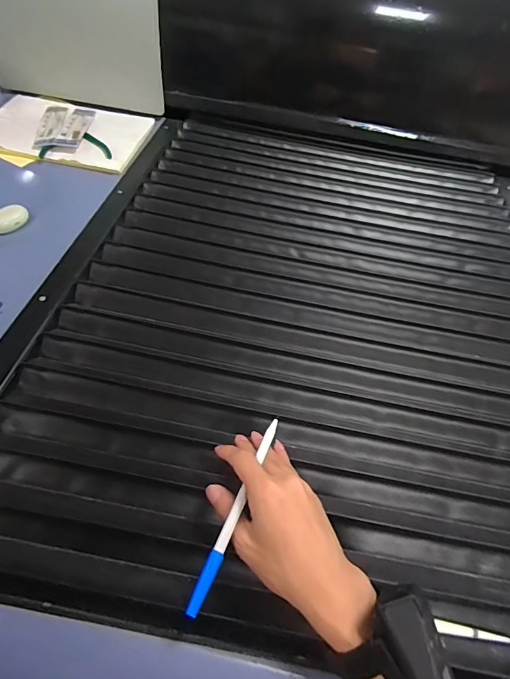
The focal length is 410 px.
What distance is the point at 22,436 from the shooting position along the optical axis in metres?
0.437

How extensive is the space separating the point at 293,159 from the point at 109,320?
0.604 metres

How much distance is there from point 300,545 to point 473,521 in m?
0.230

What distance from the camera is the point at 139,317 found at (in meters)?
0.581

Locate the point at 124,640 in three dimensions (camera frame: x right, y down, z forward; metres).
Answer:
(-0.117, 0.272, 0.371)

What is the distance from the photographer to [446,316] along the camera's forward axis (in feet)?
2.067

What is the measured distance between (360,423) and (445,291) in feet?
1.029

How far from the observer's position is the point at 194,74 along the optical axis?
3.109ft

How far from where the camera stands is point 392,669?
269mm

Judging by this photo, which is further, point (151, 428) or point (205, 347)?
point (205, 347)

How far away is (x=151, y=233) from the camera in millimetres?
658

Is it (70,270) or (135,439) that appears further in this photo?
(70,270)

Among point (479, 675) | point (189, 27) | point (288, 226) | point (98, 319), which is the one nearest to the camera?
point (479, 675)

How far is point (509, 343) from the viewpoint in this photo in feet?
1.995

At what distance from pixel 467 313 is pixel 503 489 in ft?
0.903

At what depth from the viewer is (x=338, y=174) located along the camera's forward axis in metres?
0.909

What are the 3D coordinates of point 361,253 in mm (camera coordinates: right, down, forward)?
(191, -155, 737)

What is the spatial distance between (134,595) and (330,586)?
7.32 inches

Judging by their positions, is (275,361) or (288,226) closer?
(275,361)

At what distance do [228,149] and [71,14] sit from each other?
0.434 metres

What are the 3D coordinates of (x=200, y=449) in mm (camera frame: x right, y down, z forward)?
(-63, 127, 473)

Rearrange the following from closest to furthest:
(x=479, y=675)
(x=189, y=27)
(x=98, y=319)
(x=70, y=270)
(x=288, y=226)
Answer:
(x=479, y=675)
(x=98, y=319)
(x=70, y=270)
(x=288, y=226)
(x=189, y=27)

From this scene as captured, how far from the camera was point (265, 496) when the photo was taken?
0.329m
